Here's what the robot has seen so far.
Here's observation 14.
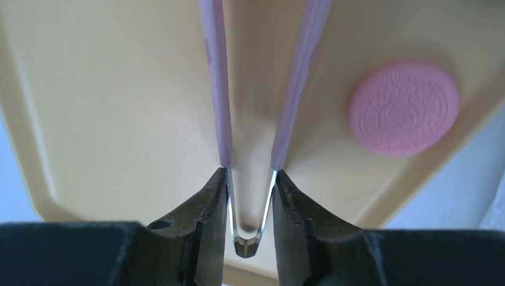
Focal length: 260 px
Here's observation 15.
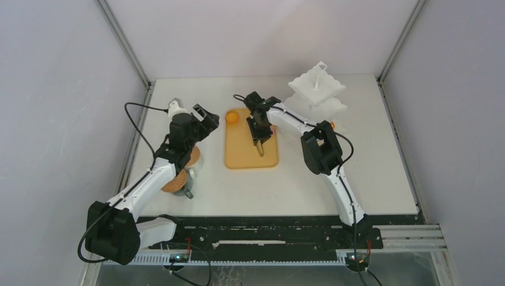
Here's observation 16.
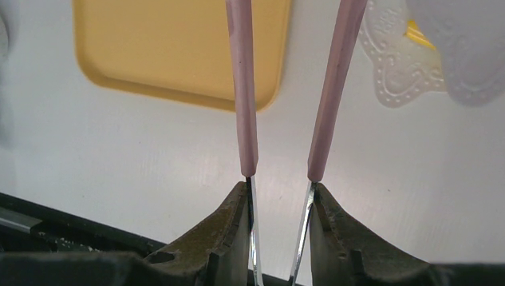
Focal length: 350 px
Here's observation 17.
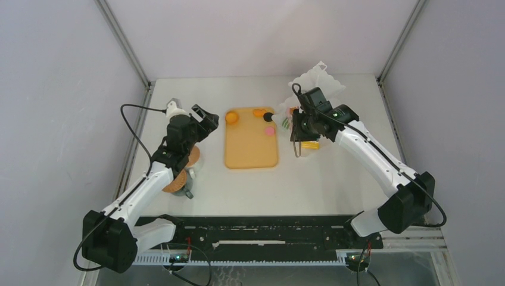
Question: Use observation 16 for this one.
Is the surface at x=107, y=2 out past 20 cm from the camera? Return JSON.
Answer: {"result": true}

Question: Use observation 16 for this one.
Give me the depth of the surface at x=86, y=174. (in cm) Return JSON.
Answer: {"result_cm": 43.4}

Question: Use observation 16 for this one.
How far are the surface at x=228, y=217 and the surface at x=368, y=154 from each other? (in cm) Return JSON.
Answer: {"result_cm": 24.9}

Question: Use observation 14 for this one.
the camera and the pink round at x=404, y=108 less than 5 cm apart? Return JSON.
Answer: {"result": false}

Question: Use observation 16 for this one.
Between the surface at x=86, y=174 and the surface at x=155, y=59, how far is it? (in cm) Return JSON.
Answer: {"result_cm": 17.5}

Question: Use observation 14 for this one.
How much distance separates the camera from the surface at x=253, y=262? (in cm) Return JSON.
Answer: {"result_cm": 20.7}

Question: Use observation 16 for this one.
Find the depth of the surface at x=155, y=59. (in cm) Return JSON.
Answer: {"result_cm": 36.2}

